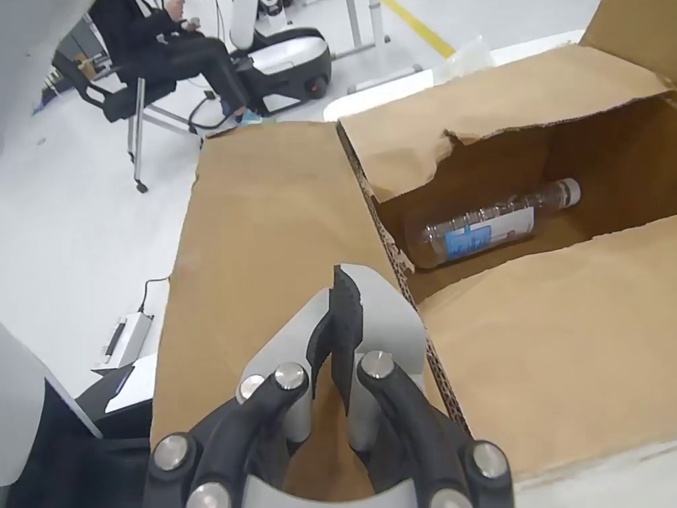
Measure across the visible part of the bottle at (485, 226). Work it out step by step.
Actual span: about 18.7 cm
Endpoints: (408, 248), (578, 200)
Span in the image = sqrt((578 - 408)^2 + (248 - 200)^2) = 177 px
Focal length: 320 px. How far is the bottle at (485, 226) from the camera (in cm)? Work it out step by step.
Depth = focal length * actual span / span in the image = 320 * 18.7 / 177 = 33.8 cm
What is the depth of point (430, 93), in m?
0.274
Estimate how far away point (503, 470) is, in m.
0.066
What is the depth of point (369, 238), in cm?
18.5
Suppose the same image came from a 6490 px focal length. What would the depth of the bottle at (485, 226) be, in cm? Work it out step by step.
Depth = focal length * actual span / span in the image = 6490 * 18.7 / 177 = 685.7 cm
